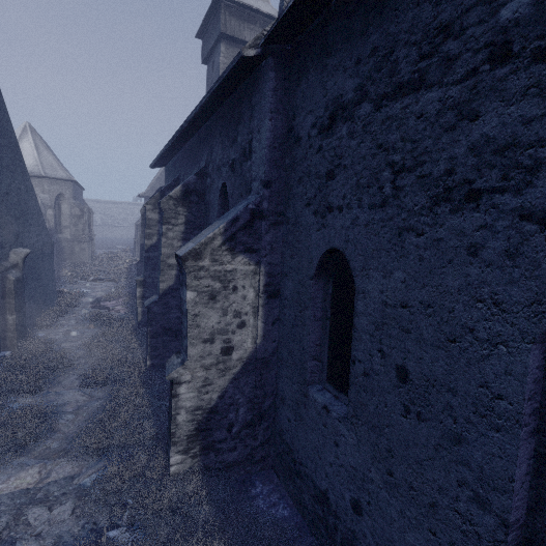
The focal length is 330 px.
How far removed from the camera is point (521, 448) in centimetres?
225

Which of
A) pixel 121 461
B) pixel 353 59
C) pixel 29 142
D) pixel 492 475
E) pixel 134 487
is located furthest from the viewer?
pixel 29 142

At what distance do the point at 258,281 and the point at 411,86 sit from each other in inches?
143

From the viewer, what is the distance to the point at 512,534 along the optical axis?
7.68 feet

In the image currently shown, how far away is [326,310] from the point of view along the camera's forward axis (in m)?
4.80

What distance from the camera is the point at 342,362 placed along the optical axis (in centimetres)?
448

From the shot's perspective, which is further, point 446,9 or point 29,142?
point 29,142

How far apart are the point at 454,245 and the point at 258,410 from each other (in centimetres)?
460

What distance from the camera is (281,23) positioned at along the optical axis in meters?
4.50

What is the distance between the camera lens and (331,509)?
4452 millimetres

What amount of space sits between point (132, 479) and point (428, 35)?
23.3 feet

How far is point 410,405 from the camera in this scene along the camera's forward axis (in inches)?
123

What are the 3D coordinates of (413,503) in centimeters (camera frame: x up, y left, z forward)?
(-220, -136, 313)

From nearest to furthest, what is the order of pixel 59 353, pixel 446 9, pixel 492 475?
pixel 492 475
pixel 446 9
pixel 59 353

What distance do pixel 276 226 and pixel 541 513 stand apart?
456 centimetres

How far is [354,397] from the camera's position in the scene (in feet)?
12.9

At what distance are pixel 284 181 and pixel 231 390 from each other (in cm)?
364

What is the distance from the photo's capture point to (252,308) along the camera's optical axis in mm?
5704

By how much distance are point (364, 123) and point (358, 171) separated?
0.52 metres

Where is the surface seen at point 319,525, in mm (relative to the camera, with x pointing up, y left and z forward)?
(-3582, -679, 4731)

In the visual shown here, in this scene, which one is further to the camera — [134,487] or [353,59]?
[134,487]

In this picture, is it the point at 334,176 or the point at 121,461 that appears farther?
the point at 121,461

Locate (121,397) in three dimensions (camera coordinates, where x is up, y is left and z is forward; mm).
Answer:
(-2900, 3500, 8091)
